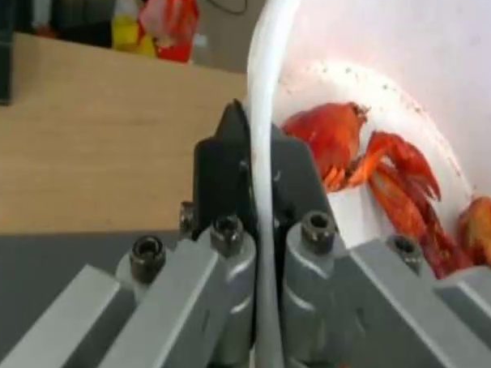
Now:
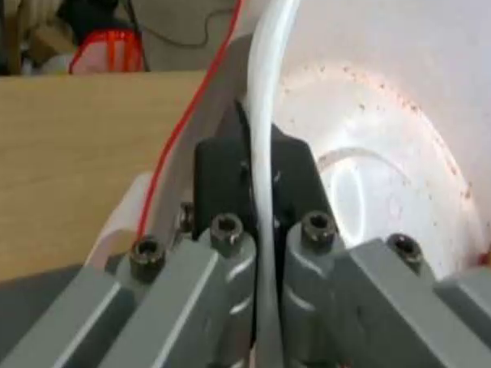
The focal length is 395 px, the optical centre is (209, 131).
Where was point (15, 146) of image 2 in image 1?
[168, 123]
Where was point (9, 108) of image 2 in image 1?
[159, 88]
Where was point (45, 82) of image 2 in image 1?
[181, 69]
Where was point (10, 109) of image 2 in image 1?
[160, 89]
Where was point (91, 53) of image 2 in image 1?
[153, 6]
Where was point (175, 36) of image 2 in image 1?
out of view
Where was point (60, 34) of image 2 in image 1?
out of view
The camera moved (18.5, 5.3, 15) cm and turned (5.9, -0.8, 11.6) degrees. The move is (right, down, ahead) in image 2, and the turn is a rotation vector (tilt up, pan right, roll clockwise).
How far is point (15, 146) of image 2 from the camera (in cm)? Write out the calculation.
Match in image 1: (168, 123)
Lens distortion: small
Corrected for the turn = (168, 123) rotated by (-5.9, 0.8, -11.6) degrees = (177, 171)
Shift in x = 177 − 15 = 162 px
Pixels from centre = 177 − 209 = -32 px
Depth = (focal length × move right − pixels from centre × move ahead) / shift = (395 × 18.5 − (-32) × 15) / 162 = (7307.5 − (-480)) / 162 = 7787.5 / 162 = 48.1 cm
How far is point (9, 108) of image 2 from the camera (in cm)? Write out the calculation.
Match in image 1: (159, 88)
Lens distortion: small, but non-square pixels can throw off triangulation
Depth ≈ 51.2 cm
